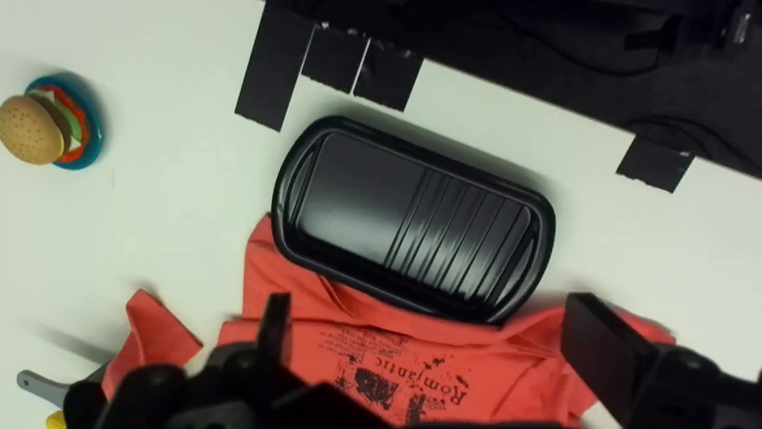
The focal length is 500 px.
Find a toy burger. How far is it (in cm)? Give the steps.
Location: (48, 129)
Edge pixels: (14, 155), (89, 103)
Span in the image = √((89 - 14)² + (155 - 103)²) = 91 px
True span ≈ 9.1 cm
Depth = focal length · true span / span in the image = 500 · 9.1 / 91 = 50.0 cm
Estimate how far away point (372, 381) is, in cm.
56.1
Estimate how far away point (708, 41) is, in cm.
41.4
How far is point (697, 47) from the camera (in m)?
0.43
